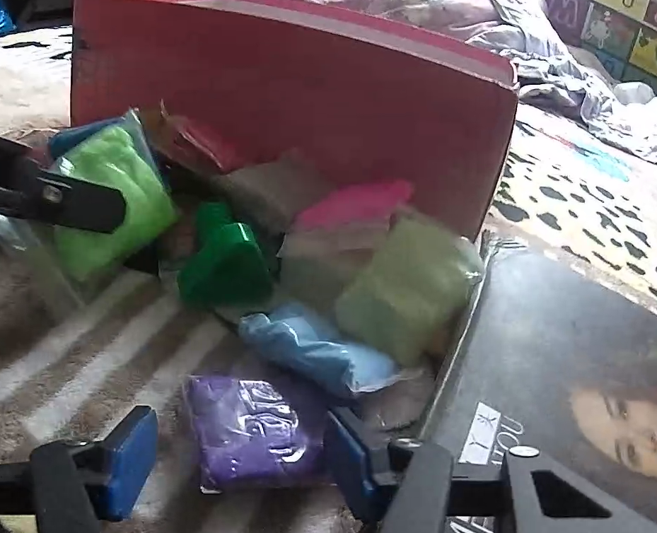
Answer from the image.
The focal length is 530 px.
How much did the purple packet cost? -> Can't tell from the photo
Give me the range from the camera to the hard green plastic mould seen at [225, 264]. -> 0.208 metres
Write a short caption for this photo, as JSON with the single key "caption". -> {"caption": "Gripper jaws near colourful plastic packets spilling from a box"}
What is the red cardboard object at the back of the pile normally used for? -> Storing or packing things
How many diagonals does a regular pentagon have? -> A regular pentagon has five diagonals.
